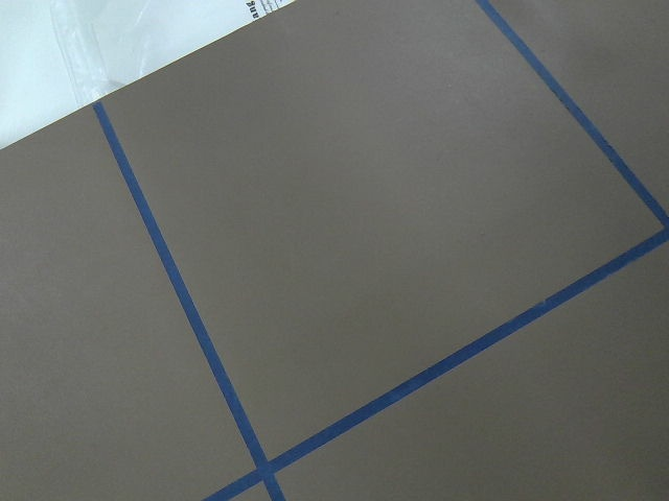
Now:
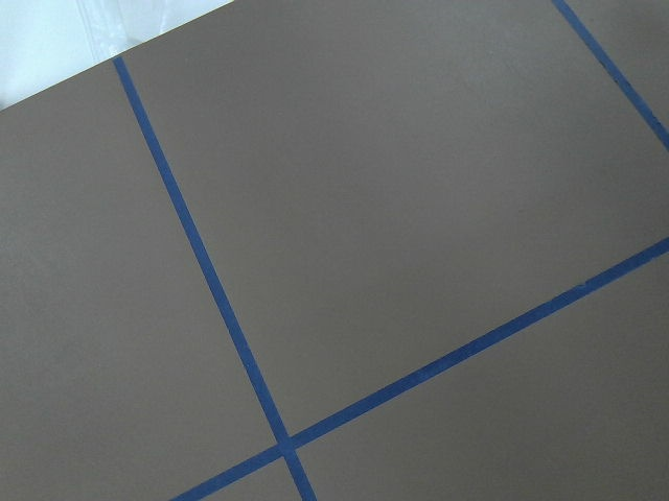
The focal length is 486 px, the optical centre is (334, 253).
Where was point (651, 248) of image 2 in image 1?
[607, 265]
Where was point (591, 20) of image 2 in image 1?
[542, 51]
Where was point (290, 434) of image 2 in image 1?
[268, 459]
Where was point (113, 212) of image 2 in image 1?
[95, 250]
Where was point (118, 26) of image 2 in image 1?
[100, 70]
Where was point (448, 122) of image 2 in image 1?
[411, 153]
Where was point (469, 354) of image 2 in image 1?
[438, 374]
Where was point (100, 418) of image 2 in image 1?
[86, 450]
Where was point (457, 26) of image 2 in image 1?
[417, 62]
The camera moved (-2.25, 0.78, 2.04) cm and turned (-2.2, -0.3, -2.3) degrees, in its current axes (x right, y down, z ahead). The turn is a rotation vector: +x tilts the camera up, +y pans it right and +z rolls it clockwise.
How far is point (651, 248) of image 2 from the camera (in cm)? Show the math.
Same point in image 1: (607, 265)
Lens distortion: small
Without the rotation = (607, 265) rotated by (2.2, 0.3, 2.3) degrees = (610, 257)
Parallax in x = 610 - 651 = -41 px
Pixels from centre = 610 - 334 = 276 px
Depth = (focal length * move right - pixels from centre * move ahead) / parallax = (486 * (-2.25) - 276 * 2.04) / (-41) = (-1093.5 - 563.04) / (-41) = -1656.54 / (-41) = 40.4 cm
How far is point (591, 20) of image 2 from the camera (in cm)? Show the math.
Same point in image 1: (542, 51)
Lens distortion: small
Without the rotation = (542, 51) rotated by (2.2, 0.3, 2.3) degrees = (557, 37)
Parallax in x = 557 - 591 = -34 px
Pixels from centre = 557 - 334 = 223 px
Depth = (focal length * move right - pixels from centre * move ahead) / parallax = (486 * (-2.25) - 223 * 2.04) / (-34) = (-1093.5 - 454.92) / (-34) = -1548.42 / (-34) = 45.5 cm
